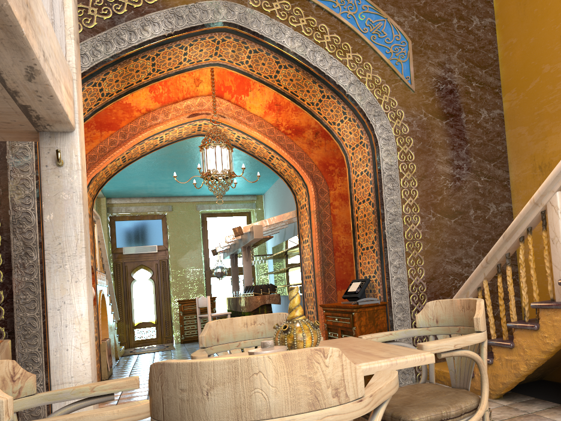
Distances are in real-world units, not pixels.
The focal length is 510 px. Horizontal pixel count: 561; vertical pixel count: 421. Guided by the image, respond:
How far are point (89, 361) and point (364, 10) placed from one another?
17.3 feet

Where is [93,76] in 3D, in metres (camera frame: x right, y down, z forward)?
(-1.91, -1.37, 6.07)

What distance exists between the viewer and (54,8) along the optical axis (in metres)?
3.59

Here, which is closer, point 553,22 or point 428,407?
point 428,407

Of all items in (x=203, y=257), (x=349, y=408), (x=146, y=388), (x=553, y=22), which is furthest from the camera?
(x=203, y=257)

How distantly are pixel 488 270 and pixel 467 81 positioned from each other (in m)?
3.25

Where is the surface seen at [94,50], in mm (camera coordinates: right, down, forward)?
(-1844, -1600, 5898)

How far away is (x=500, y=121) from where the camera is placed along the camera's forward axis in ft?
22.8

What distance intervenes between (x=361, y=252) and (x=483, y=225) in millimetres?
1739

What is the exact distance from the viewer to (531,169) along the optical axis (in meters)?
6.38

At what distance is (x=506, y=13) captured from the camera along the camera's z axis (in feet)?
22.7

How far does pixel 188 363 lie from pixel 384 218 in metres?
5.19

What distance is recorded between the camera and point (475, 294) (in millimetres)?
5166

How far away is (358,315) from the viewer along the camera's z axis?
6.18m

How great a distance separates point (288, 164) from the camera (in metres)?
9.76

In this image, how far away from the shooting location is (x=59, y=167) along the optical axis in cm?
366

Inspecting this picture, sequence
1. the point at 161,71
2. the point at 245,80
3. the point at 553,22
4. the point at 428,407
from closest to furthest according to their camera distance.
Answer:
1. the point at 428,407
2. the point at 553,22
3. the point at 161,71
4. the point at 245,80

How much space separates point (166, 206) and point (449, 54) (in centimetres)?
1147

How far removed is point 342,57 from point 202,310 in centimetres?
1098

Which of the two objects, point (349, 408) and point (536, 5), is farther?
point (536, 5)

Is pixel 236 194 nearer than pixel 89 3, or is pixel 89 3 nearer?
pixel 89 3

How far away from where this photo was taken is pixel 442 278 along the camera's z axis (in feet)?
21.0

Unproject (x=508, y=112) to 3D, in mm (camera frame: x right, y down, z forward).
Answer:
(3168, -1427, 6897)
